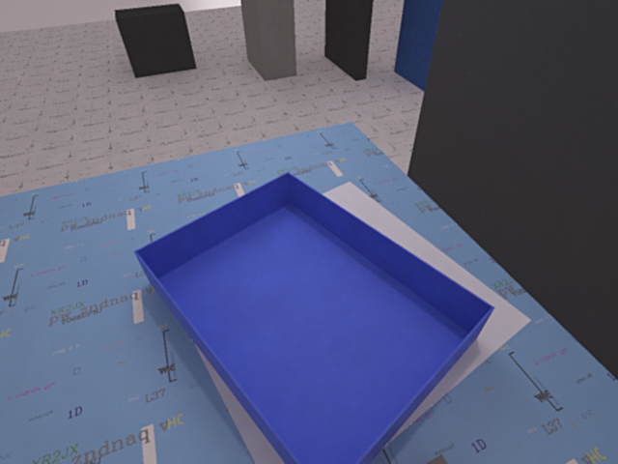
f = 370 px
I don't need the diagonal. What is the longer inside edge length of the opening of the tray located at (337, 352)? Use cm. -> 36 centimetres
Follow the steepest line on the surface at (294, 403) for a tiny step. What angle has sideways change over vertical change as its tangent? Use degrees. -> 90°
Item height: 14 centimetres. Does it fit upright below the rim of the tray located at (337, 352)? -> no
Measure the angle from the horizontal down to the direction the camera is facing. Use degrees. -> 44°
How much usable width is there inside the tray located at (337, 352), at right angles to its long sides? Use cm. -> 26 centimetres
